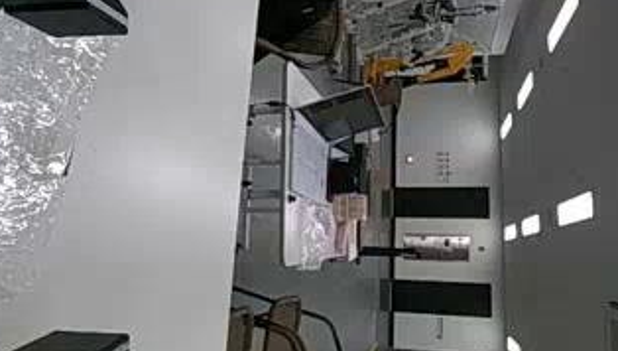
> Looking at this photo, what's the depth of the spot at 437,99? Answer in feet.
30.8 ft.
> How far off is the spot at 349,342 from whoever took this picture? Answer in feet.
20.3 ft.
> At what distance from the camera does the spot at 349,277 appear? Answer in feet.
20.5 ft.
> How far off is the spot at 349,342 from the spot at 589,154? Answer in feet.
13.1 ft.
> farther from camera: the spot at 361,107 or the spot at 589,154?
The spot at 589,154.
> How far does the camera sit from the spot at 496,253? Answer in feet.
29.4 ft.
